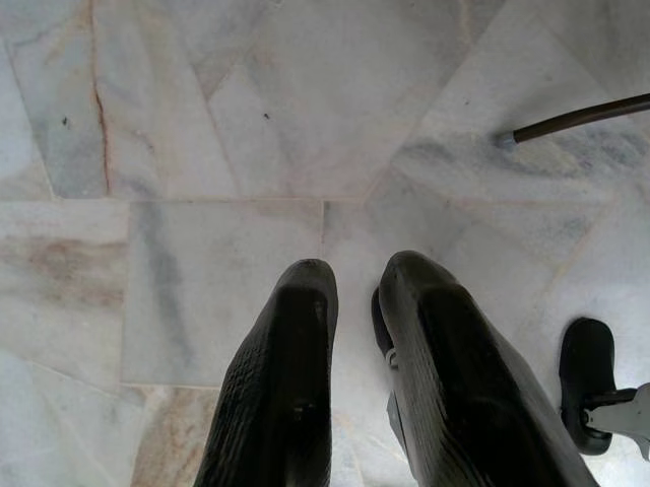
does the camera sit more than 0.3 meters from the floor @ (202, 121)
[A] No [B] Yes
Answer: B
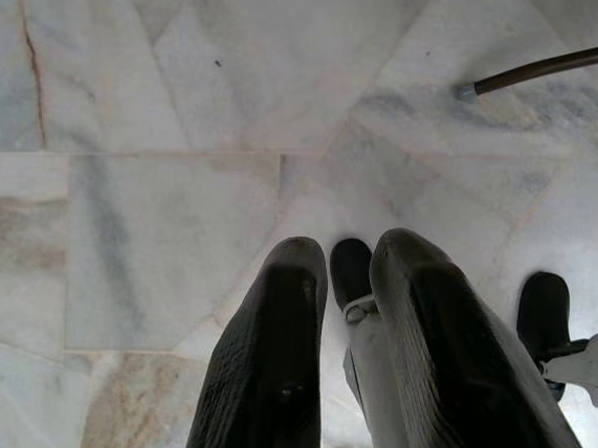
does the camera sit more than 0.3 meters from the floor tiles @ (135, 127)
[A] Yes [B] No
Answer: A
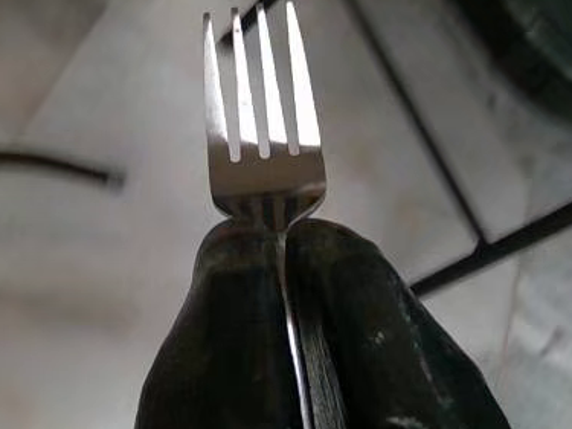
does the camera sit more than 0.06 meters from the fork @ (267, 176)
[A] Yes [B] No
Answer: A
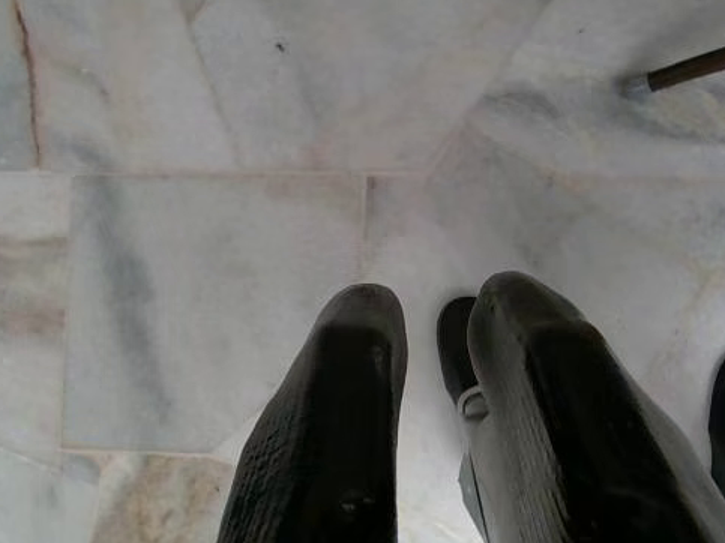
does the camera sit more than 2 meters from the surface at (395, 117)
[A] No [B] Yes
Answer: A
